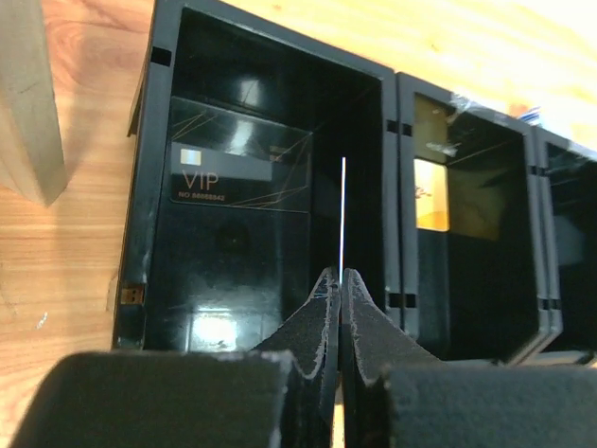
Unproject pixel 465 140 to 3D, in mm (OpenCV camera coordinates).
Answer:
(118, -59, 277)

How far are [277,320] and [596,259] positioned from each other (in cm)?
27.6

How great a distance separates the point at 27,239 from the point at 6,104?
0.117 meters

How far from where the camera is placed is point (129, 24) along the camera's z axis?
0.795 feet

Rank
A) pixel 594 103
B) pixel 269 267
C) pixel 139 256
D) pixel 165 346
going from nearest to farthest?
pixel 139 256
pixel 165 346
pixel 269 267
pixel 594 103

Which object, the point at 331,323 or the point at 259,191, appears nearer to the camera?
the point at 331,323

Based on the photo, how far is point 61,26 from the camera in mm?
227

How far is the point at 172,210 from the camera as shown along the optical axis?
0.751ft

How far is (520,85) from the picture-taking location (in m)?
0.405

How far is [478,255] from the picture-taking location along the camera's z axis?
28.6 cm

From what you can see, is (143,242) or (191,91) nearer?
(143,242)

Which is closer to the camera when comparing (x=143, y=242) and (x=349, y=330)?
(x=349, y=330)

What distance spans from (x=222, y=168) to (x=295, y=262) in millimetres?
71

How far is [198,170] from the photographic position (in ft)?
0.784

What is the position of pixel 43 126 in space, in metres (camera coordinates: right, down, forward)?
(-0.076, -0.029, 0.131)

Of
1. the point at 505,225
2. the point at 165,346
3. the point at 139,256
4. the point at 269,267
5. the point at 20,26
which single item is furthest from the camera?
the point at 505,225

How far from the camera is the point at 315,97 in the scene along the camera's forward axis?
234 millimetres

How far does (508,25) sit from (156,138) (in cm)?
42.0

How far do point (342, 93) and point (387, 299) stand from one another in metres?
0.116

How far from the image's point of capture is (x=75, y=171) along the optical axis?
0.709 ft

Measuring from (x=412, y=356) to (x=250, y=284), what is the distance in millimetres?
175

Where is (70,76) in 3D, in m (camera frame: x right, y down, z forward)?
(-0.116, -0.076, 0.224)

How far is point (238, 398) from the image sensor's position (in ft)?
0.104
